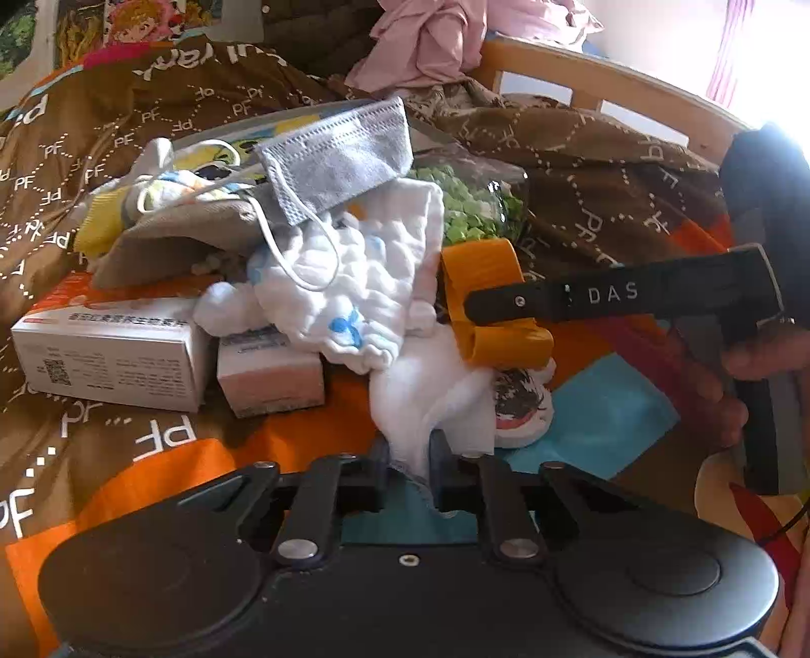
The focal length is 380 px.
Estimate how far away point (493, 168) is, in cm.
27.7
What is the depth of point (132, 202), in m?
0.155
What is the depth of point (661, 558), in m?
0.048
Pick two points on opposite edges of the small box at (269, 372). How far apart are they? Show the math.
True span ≈ 4.3 cm
Edge pixels: (262, 329), (276, 411)
Apparent span = √((276 - 262)² + (411 - 329)²) = 83 px
